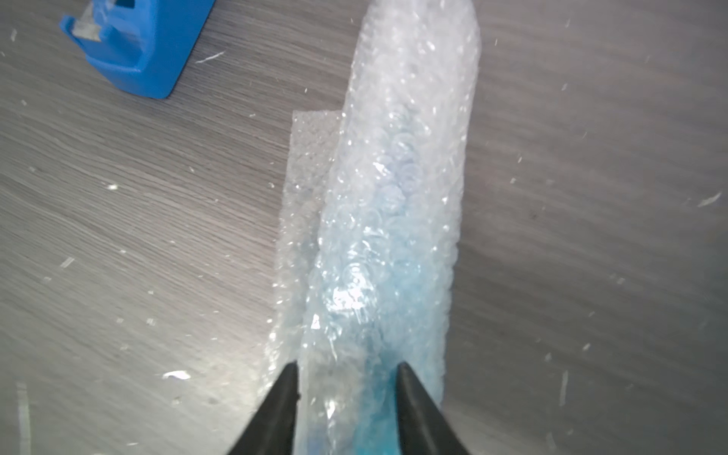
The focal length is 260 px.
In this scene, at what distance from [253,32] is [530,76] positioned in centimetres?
20.3

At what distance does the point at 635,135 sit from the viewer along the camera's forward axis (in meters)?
0.156

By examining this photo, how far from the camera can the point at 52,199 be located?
0.191 m

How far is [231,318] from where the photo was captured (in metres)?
0.163

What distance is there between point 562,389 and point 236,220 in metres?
0.215

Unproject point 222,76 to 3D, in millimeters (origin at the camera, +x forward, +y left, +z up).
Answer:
(194, 100, 108)

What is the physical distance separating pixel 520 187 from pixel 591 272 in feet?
0.193

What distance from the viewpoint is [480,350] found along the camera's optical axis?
0.145 meters

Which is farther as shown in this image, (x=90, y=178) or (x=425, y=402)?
(x=90, y=178)

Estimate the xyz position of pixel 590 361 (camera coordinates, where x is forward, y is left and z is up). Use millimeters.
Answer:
(139, -130, -67)

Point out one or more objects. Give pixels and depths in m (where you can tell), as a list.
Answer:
- blue tape dispenser (145, 51): 0.168 m
- wine bottle (378, 315)

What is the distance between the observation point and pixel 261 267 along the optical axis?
16.7 cm

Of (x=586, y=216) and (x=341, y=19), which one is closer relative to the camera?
(x=586, y=216)

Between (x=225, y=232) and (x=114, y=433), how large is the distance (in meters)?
0.133

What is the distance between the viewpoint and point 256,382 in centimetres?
15.5

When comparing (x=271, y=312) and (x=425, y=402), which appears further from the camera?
(x=271, y=312)

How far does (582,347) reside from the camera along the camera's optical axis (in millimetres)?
140

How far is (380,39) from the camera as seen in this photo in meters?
0.116
